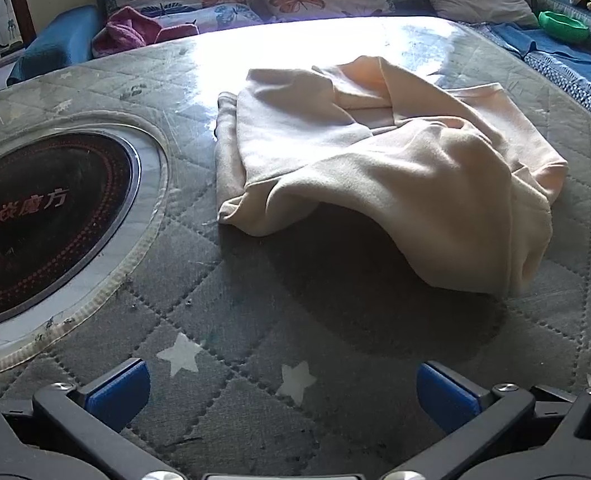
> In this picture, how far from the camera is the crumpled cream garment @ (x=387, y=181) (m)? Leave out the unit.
0.192
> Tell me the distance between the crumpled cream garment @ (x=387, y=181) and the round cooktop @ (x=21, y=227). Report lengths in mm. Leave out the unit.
266
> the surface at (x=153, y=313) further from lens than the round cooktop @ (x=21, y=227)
No
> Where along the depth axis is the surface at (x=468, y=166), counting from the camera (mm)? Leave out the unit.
180
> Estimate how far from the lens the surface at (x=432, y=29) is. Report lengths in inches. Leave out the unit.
21.2
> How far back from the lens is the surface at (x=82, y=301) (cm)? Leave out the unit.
22.0
